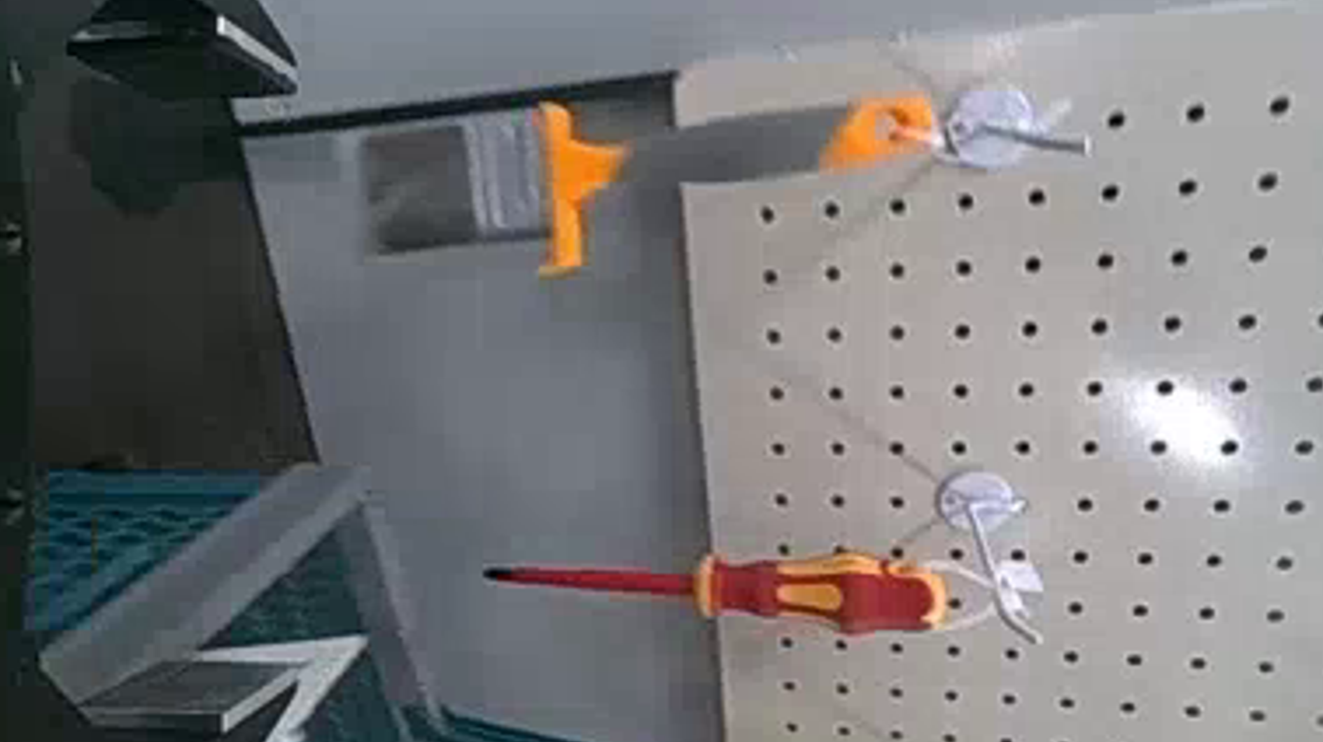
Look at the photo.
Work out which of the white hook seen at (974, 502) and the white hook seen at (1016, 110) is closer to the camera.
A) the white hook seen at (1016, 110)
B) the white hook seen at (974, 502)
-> A
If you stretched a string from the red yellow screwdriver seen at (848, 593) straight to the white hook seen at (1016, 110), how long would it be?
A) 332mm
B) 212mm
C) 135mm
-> B
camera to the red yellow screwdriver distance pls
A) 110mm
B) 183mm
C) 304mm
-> C
